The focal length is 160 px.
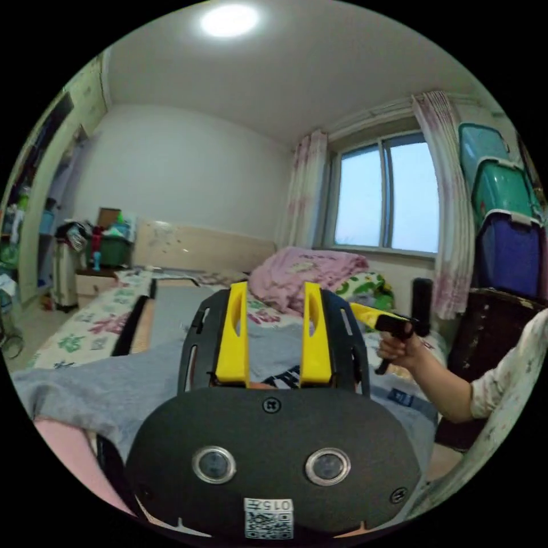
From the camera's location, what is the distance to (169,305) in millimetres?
1071

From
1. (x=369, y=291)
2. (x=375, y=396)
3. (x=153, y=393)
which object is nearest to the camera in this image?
(x=153, y=393)

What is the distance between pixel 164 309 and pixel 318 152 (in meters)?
3.665

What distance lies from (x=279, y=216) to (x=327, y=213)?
115.4 centimetres

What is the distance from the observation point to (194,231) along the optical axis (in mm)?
2656

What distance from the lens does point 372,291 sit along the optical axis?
1318 millimetres

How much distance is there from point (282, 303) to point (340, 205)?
2.592 meters

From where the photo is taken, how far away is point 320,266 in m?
1.715

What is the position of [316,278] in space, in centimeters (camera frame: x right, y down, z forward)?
(40.6, -1.8, 154.8)

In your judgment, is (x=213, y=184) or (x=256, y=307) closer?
(x=256, y=307)

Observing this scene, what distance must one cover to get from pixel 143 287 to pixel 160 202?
1827 mm

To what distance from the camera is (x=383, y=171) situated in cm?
202.7

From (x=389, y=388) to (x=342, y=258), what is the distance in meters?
1.476

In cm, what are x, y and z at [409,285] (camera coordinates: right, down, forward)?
(170.5, 7.1, 162.7)

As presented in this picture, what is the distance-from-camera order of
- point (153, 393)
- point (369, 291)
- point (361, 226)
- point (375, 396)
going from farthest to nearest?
1. point (361, 226)
2. point (369, 291)
3. point (375, 396)
4. point (153, 393)

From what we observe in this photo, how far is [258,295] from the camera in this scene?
1794 mm

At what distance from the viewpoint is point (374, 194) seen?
2.260m

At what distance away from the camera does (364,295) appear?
4.065 feet

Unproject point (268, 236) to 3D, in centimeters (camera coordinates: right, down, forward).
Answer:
(-16.1, -99.3, 360.9)

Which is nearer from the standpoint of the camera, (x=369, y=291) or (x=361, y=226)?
(x=369, y=291)

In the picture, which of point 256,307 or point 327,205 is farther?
point 327,205

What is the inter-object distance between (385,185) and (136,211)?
425.5cm

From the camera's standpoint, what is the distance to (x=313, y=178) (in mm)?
2764
